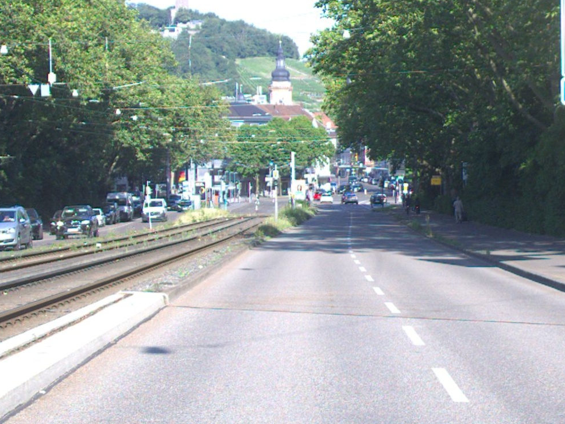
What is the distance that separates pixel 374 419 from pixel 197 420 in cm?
128

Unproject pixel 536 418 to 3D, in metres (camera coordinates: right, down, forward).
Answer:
(1.83, 1.48, 14.15)

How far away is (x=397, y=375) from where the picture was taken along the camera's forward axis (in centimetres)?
1769

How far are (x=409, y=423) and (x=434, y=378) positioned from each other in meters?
3.60

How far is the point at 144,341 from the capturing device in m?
21.9

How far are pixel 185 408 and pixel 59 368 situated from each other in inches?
80.0

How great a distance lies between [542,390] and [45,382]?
4050mm

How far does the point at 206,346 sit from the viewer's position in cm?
2115

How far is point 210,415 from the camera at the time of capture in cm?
1437

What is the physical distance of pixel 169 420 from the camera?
1403 cm

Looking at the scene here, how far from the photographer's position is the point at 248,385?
16.7m

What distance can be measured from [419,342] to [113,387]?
5.96 metres

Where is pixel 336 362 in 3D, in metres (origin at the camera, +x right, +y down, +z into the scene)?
(0.53, 1.45, 19.16)

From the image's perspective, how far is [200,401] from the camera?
15.4 m

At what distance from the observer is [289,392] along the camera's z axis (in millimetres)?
16228

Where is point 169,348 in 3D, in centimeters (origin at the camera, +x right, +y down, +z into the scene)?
(-120, 143, 2079)

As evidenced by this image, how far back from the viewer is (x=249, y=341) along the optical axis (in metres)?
21.8
